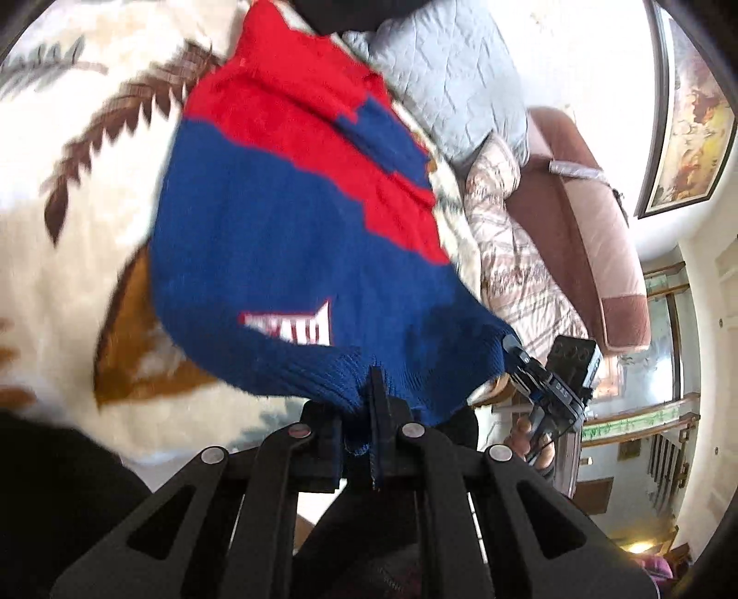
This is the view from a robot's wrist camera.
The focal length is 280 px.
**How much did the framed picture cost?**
Can't tell from the photo.

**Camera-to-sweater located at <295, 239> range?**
0.197 meters

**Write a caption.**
A black gripper reaches over a red and blue sweater spread on a patterned bed.

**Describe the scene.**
A wide-angle view shows a red and blue sweater lying on a cream bedspread with a brown leafy pattern. Black gripper jaws are at the bottom, and a hand holds another black gripper at the right. Pillows, a sofa-like brown and pink seat and a framed picture are in the background.

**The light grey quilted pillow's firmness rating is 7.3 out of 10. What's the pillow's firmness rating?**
7.3 out of 10

